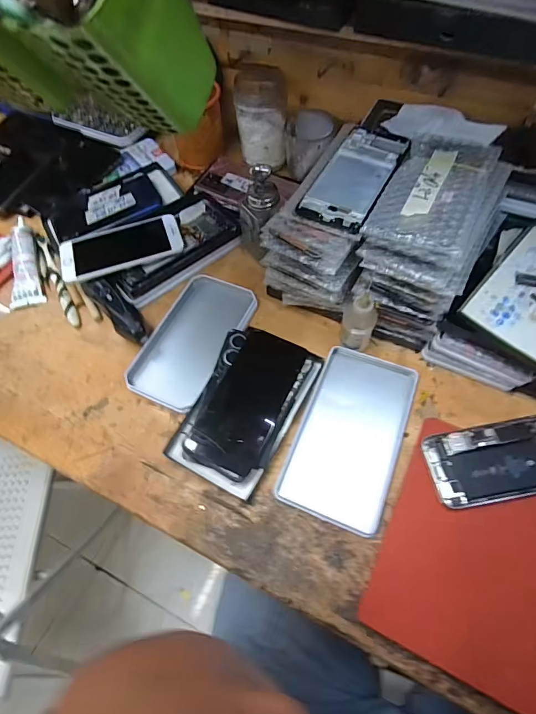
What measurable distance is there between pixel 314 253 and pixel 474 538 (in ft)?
1.06

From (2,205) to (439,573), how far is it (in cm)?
74.3

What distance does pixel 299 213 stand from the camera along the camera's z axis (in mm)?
408

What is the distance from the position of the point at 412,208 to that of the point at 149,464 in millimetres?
362

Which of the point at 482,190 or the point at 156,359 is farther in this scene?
the point at 156,359

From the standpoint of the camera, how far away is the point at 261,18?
1.509 ft

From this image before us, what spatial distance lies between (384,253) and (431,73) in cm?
25.4

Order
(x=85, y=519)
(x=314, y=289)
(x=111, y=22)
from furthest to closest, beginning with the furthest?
(x=85, y=519)
(x=314, y=289)
(x=111, y=22)

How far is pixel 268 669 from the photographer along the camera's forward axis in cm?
46.6

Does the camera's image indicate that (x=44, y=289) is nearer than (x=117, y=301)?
No

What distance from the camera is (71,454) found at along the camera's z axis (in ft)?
1.39

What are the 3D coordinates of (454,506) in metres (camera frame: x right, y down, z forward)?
(0.173, 0.138, 0.370)

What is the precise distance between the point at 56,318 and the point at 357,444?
406 mm

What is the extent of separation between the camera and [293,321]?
491mm

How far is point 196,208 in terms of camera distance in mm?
555

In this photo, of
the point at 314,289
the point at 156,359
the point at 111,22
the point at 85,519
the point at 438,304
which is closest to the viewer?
the point at 111,22

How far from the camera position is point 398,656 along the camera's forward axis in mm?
323

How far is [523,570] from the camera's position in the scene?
1.189ft

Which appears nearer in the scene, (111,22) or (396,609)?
(111,22)

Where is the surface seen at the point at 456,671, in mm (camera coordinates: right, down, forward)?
(171, 285, 361)

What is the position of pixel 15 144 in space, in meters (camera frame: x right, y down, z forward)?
(-0.422, -0.356, 0.668)

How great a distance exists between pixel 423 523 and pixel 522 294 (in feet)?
0.86

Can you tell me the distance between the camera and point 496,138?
45.5 cm
